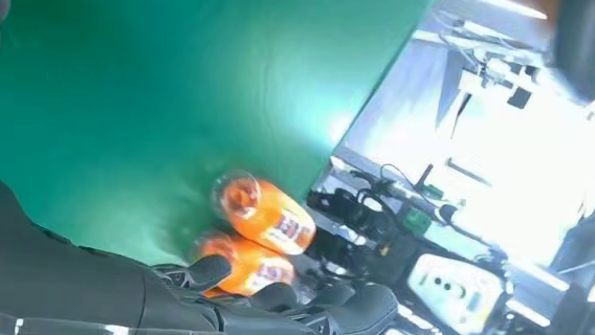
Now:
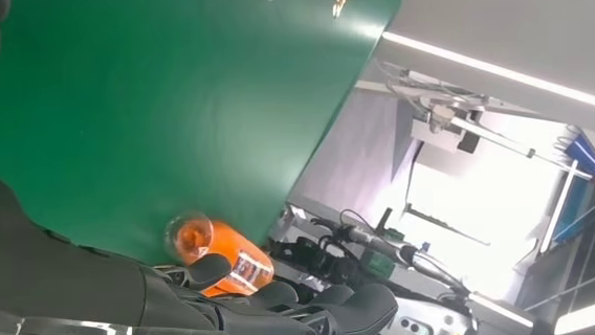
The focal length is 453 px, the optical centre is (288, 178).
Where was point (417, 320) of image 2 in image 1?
[451, 280]
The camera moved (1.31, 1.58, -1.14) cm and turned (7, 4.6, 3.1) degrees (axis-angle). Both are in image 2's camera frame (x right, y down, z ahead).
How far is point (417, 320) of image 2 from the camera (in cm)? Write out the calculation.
Match in image 1: (451, 280)
Lens distortion: small
Without the rotation = (451, 280) rotated by (-7, -4.6, -3.1) degrees = (423, 328)
Shift in y = 328 − 320 = 8 px, too small to triangulate
Depth by eye ≈ 136.1 cm
